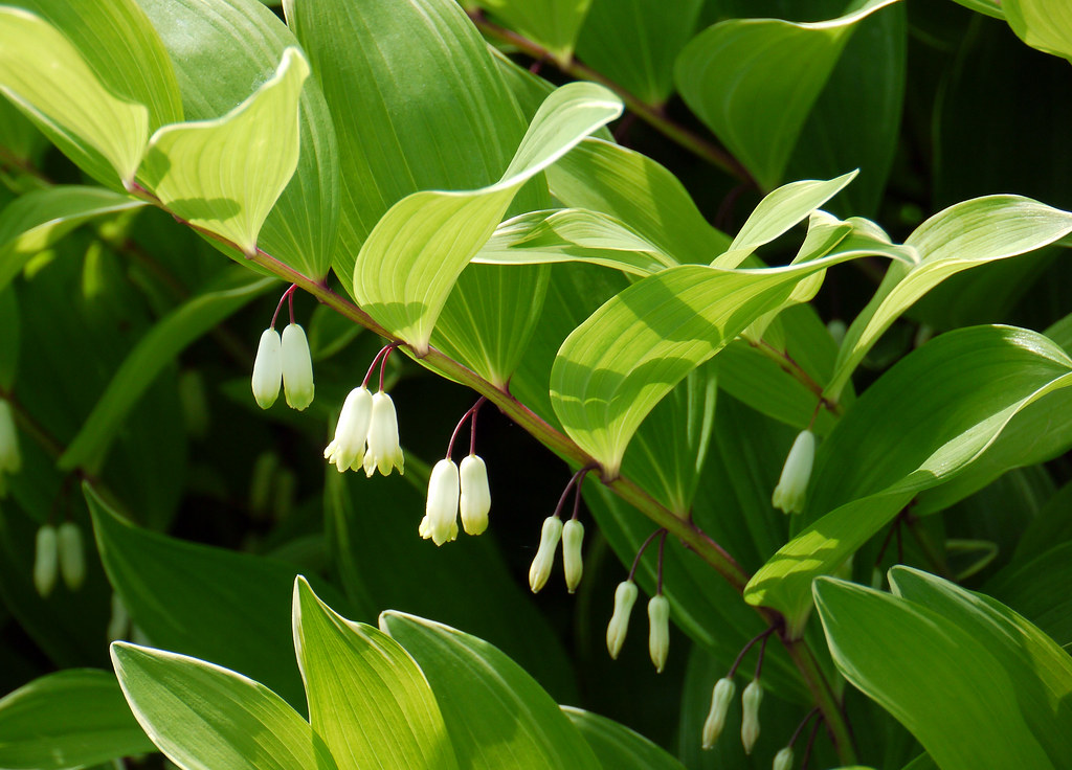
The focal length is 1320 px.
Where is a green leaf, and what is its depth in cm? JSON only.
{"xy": [656, 345], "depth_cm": 29.2}
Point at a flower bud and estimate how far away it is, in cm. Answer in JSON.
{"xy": [297, 367], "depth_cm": 30.7}
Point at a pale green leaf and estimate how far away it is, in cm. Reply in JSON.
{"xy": [461, 220], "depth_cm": 26.6}
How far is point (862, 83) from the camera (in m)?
0.424
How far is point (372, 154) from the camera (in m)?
0.316
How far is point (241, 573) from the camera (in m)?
0.415
